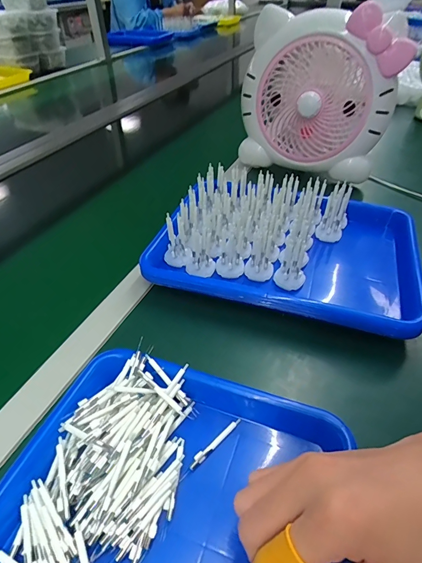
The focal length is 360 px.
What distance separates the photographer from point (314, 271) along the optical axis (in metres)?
0.451

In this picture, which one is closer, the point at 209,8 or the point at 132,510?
the point at 132,510

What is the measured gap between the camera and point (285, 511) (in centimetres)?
18.8

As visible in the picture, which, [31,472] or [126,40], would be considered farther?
[126,40]

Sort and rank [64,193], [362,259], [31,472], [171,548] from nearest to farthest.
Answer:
[171,548]
[31,472]
[362,259]
[64,193]

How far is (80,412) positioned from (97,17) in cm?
136.4

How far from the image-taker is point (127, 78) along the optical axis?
5.920ft

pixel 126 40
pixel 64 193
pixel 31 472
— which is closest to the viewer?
pixel 31 472

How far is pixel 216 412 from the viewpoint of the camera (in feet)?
1.069

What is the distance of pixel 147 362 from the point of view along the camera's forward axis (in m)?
0.334

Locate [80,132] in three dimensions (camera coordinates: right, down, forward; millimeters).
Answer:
(-508, -582, 1413)

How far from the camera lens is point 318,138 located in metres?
0.590

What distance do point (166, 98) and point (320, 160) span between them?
1.427m

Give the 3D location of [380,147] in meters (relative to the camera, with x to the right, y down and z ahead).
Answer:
(0.321, -0.254, 0.677)

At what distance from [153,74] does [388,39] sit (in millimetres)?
1518

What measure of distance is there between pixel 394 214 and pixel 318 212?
0.339 ft

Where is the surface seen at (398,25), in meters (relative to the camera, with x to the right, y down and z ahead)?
(0.245, -0.333, 0.470)

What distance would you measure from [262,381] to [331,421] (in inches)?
3.20

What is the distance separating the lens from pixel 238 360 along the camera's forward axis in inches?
15.07

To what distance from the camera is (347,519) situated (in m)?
0.164

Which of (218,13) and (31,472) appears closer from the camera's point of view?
(31,472)

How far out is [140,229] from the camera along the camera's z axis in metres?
0.780

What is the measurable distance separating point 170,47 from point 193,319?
1.431 meters
